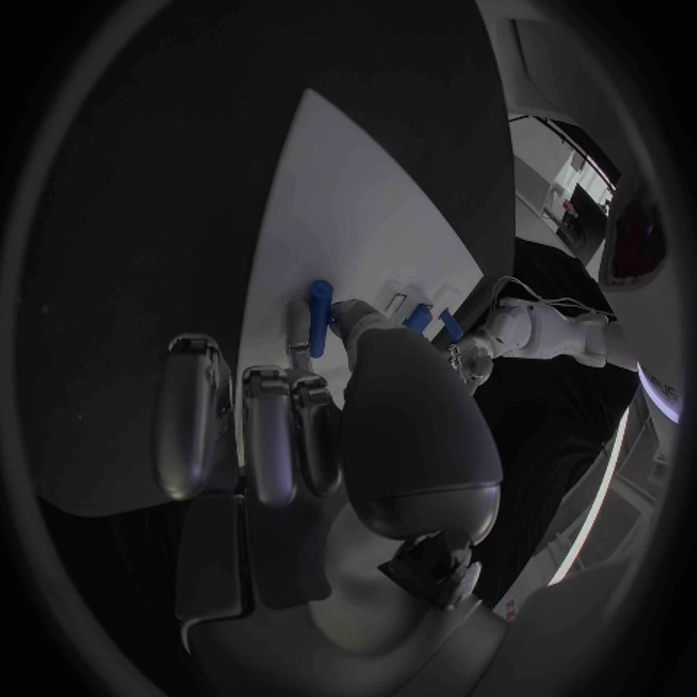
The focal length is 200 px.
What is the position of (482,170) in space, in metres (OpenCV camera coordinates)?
(0.125, -0.128, 0.121)

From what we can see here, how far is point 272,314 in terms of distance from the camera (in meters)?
0.118

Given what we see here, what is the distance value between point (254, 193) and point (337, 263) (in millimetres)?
59

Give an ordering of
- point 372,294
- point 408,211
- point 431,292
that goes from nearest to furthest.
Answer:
1. point 408,211
2. point 372,294
3. point 431,292

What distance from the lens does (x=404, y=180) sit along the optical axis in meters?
0.096

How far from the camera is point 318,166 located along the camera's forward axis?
0.070 metres

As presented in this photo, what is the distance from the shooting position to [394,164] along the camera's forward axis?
86 millimetres

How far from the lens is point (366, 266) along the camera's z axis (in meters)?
0.131

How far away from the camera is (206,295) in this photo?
8.9cm

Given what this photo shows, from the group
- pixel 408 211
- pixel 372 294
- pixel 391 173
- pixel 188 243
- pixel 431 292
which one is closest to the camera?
pixel 188 243

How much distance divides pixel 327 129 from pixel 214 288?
8.2cm

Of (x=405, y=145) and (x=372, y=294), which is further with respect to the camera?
(x=372, y=294)

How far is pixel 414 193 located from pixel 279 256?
0.090 metres

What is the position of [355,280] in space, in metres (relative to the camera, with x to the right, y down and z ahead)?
(0.008, -0.039, 0.135)

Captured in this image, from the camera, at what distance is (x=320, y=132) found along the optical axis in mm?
60

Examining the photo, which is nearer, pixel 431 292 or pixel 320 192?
pixel 320 192

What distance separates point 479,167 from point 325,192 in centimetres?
14.7

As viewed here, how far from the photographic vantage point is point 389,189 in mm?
96

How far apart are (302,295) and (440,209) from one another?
0.121 m

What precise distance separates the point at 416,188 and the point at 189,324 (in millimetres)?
153

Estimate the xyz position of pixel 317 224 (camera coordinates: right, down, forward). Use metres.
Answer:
(-0.013, -0.051, 0.091)

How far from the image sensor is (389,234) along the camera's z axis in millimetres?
122

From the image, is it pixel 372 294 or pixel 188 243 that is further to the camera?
pixel 372 294
